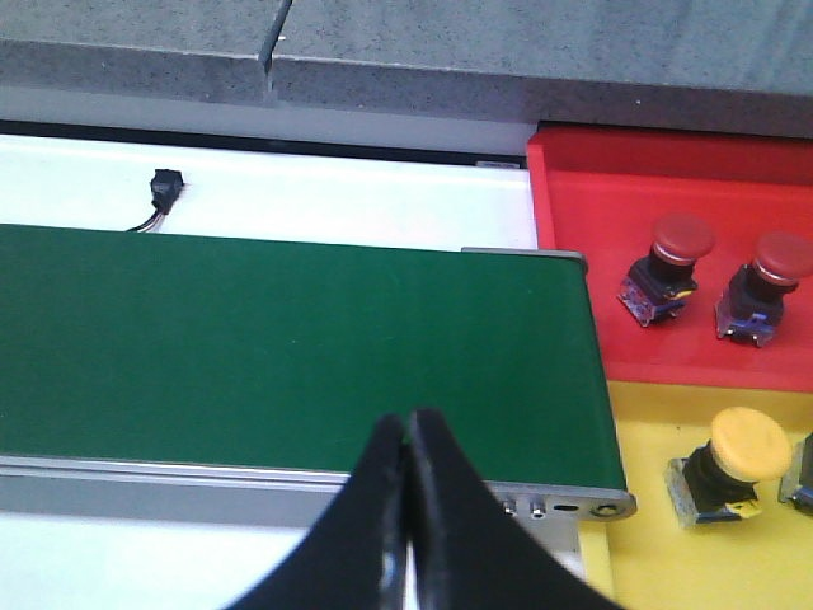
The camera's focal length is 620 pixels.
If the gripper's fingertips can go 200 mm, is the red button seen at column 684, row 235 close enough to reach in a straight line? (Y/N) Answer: N
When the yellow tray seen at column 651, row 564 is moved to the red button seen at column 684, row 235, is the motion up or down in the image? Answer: up
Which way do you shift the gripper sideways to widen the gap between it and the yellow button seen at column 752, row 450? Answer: left
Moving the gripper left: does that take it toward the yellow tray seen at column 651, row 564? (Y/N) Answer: N
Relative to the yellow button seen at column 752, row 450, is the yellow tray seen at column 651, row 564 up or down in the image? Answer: down
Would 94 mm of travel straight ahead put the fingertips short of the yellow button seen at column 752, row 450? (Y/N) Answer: Y
